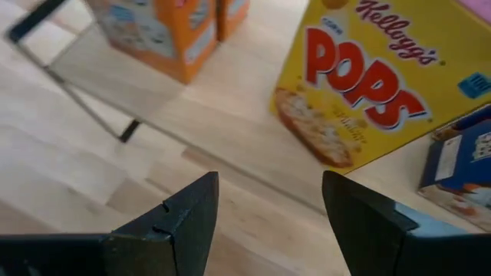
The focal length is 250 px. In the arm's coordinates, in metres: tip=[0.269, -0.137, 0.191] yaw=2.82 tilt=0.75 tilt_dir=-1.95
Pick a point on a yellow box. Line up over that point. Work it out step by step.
Yellow box: at (368, 84)
Going straight down, the gripper lands at: (248, 218)
Gap right in the image ≈ 0.039 m
Gap up in the image ≈ 0.037 m
Image right, in the arm's axes = (cos(yaw), sin(yaw)) = (cos(2.82), sin(2.82)) = (-0.949, 0.316)
Image up, in the arm's axes = (-sin(yaw), cos(yaw)) = (-0.316, -0.949)
Move = gap right × image right + gap up × image up = 0.039 × (-0.949, 0.316) + 0.037 × (-0.316, -0.949) = (-0.049, -0.023) m
New position = tip + move = (0.269, -0.137) + (-0.049, -0.023) = (0.220, -0.160) m
Length of the move = √((-0.049)² + (-0.023)²) = 0.054 m
Lined up to begin with (within 0.02 m)? 0.054 ≥ 0.02, so no
